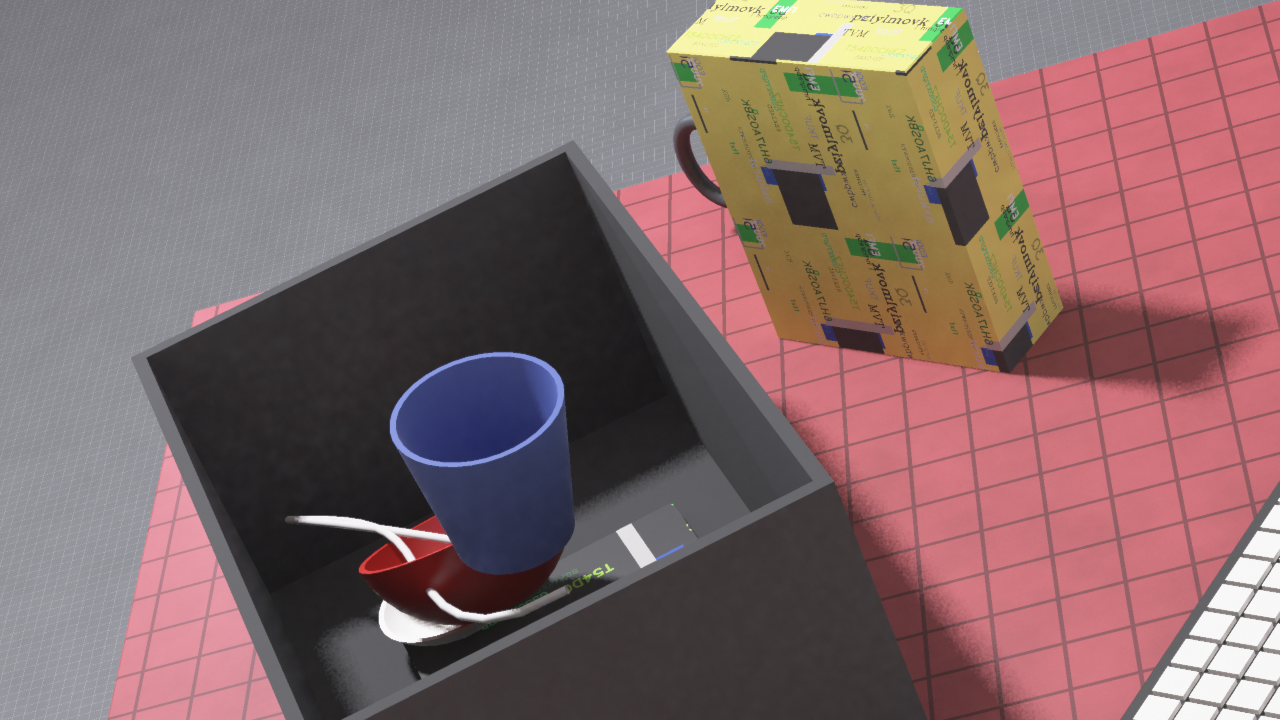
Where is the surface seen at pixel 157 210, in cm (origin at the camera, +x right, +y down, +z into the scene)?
(-53.2, -16.5, 373.9)

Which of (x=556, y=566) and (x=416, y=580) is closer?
(x=416, y=580)

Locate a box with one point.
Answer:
[869,177]

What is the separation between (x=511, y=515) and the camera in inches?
62.52

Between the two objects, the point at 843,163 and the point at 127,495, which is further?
the point at 127,495

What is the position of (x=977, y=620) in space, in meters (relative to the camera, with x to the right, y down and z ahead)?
(0.164, 0.126, 1.646)

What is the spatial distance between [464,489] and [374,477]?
0.283 meters

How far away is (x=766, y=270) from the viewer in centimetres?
186.4

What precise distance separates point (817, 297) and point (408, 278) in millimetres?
226

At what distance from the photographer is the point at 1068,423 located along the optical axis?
1.747m

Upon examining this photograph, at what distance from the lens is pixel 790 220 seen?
1.823 meters

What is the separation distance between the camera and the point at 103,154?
3.893 meters

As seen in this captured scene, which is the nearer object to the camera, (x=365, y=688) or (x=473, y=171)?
(x=365, y=688)

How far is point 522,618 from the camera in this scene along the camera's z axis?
1.749 m

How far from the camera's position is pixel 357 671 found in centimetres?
177.7

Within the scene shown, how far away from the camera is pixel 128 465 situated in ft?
10.942

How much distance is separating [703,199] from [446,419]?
450 millimetres

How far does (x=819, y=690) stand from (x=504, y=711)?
15.0 cm
